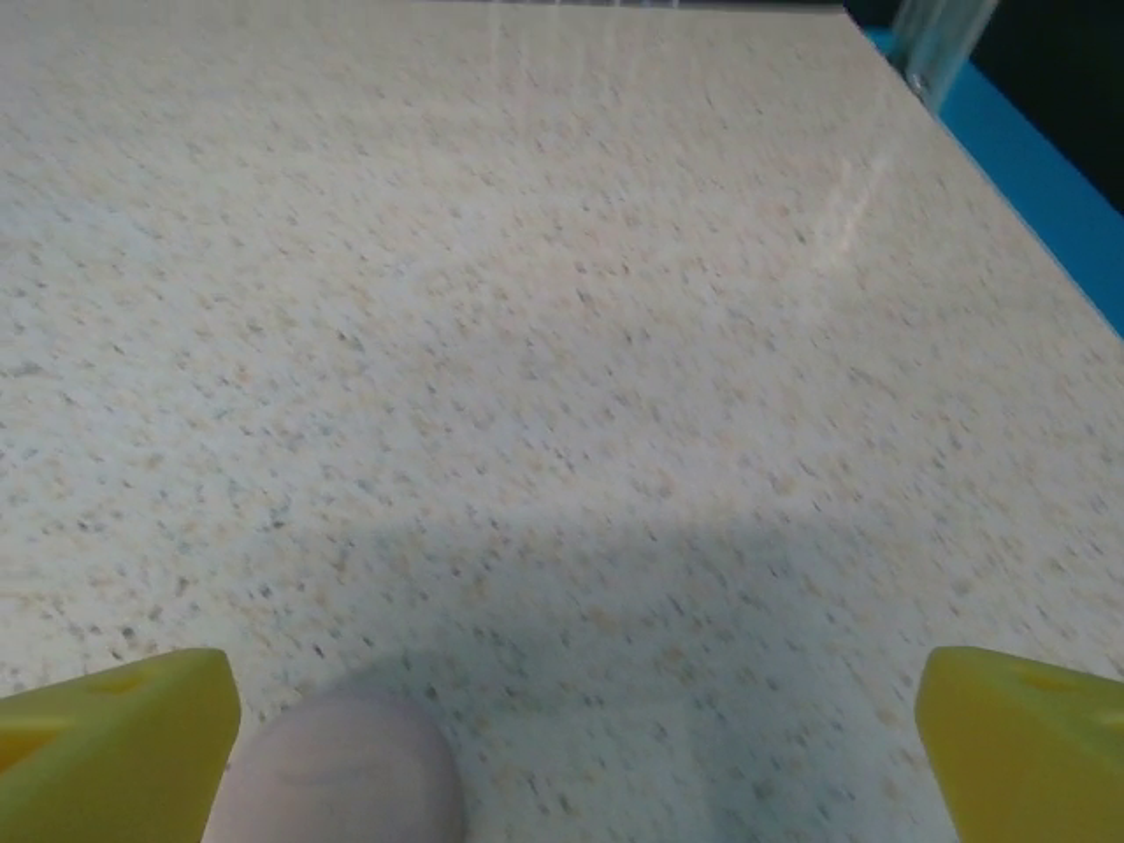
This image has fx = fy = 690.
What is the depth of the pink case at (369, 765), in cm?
14.0
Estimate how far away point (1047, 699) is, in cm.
7.3
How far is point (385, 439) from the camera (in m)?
0.211
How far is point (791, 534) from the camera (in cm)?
20.3
